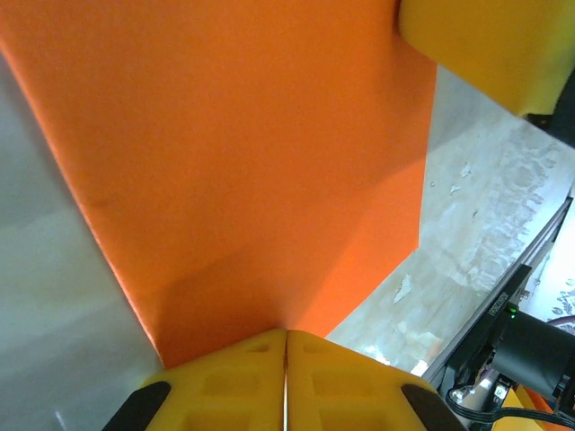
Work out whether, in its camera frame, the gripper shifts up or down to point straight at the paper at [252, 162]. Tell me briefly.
I'd say up.
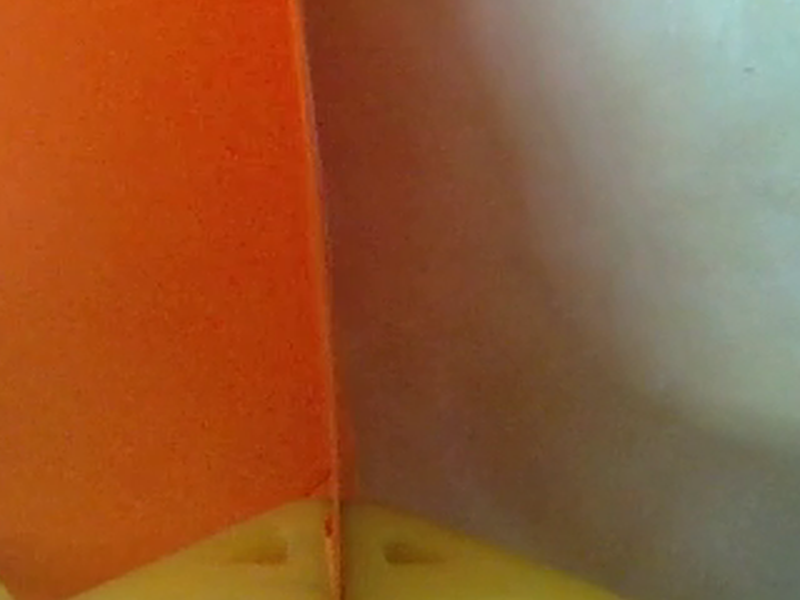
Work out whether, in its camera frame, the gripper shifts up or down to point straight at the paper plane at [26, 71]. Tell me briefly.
I'd say up.
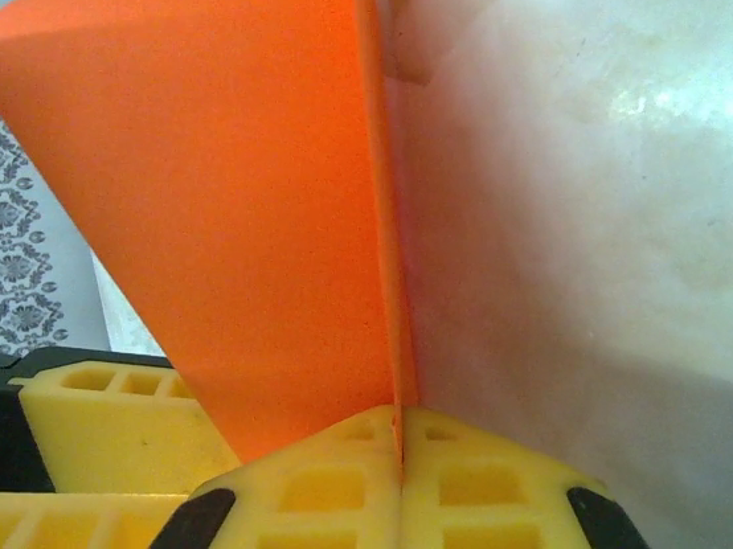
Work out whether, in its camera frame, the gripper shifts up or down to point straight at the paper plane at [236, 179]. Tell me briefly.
I'd say up.
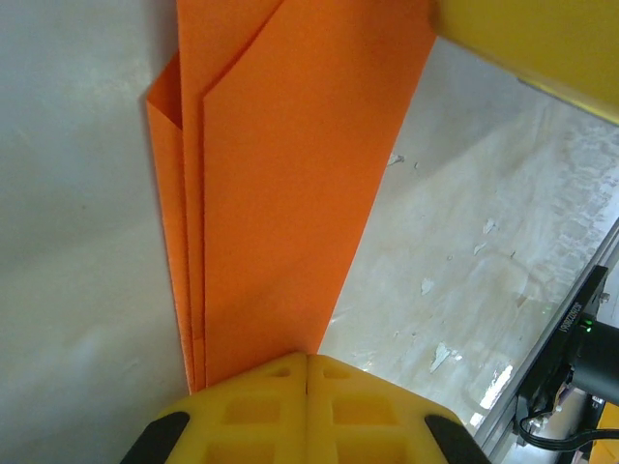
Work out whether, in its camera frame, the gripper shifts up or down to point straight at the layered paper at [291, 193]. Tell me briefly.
I'd say up.
